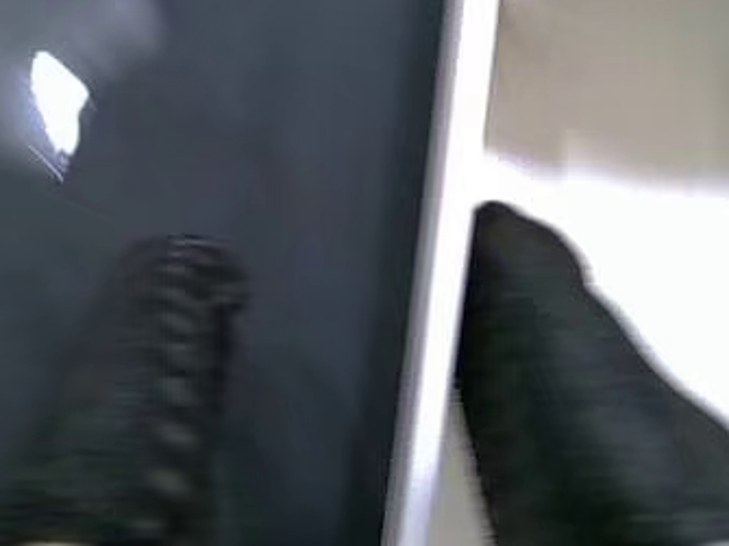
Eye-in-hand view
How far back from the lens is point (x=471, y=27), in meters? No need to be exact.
0.09 meters.

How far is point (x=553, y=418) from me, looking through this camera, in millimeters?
68 millimeters.

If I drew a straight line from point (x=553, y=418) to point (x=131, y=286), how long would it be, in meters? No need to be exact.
0.04 meters.

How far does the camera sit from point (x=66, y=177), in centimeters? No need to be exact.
17 centimeters.

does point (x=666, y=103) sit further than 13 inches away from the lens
No.

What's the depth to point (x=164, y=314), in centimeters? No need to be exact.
7 centimeters.

